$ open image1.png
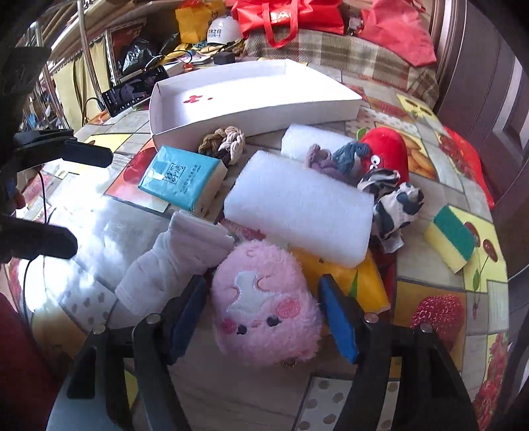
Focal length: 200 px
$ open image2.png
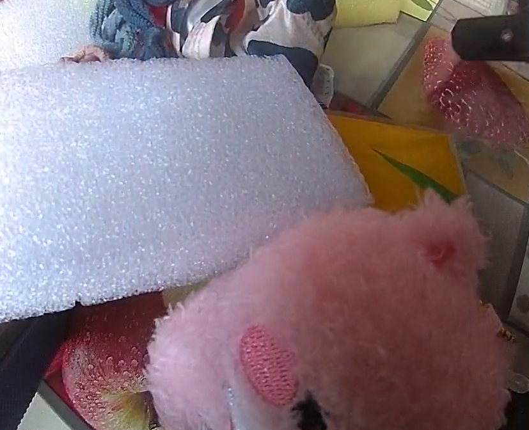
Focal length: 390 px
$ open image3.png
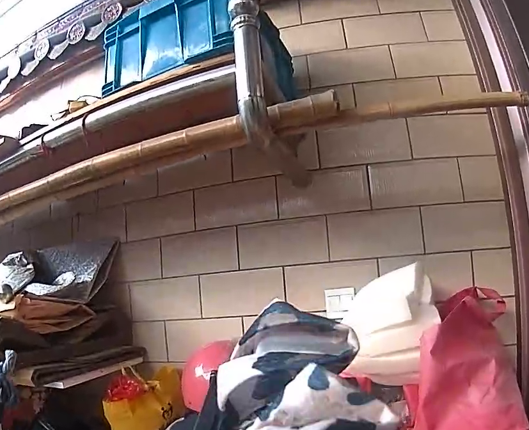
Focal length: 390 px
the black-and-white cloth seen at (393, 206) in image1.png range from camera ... 13 centimetres
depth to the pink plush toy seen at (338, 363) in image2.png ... 6 centimetres
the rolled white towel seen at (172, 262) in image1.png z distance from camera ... 12 centimetres
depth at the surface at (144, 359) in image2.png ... 10 centimetres
